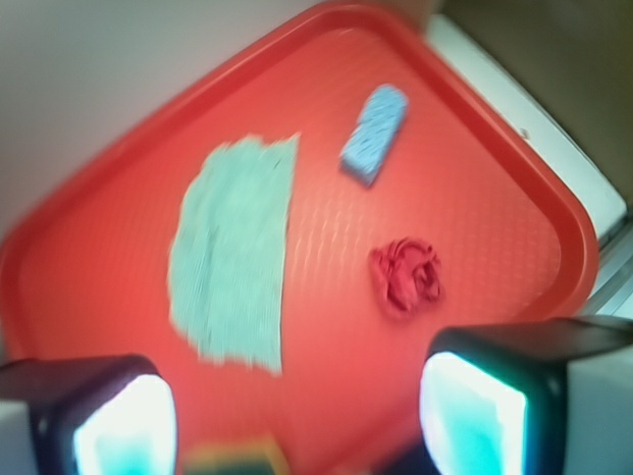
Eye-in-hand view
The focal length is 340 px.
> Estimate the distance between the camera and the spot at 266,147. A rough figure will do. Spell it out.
twenty-six centimetres
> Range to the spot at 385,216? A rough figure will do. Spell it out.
twenty-five centimetres
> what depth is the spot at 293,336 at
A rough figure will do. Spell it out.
twenty-three centimetres
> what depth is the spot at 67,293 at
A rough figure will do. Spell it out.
twenty-five centimetres
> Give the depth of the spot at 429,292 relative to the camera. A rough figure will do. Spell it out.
twenty-one centimetres
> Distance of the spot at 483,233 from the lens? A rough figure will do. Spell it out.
twenty-four centimetres
